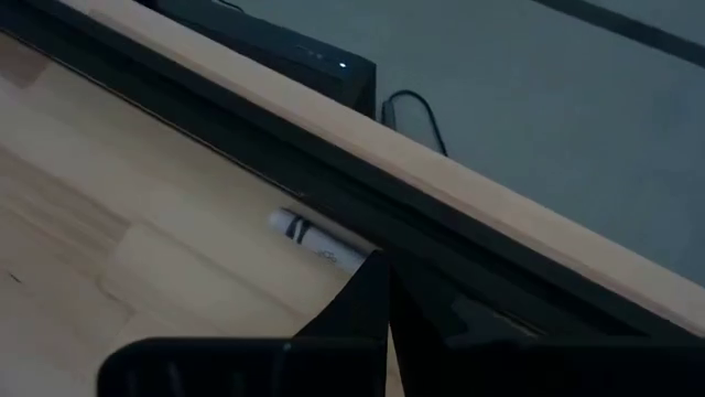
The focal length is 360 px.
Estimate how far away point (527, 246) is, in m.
0.113
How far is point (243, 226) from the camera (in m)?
0.135
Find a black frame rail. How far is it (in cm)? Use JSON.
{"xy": [524, 286], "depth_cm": 10.9}
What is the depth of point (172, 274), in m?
0.131
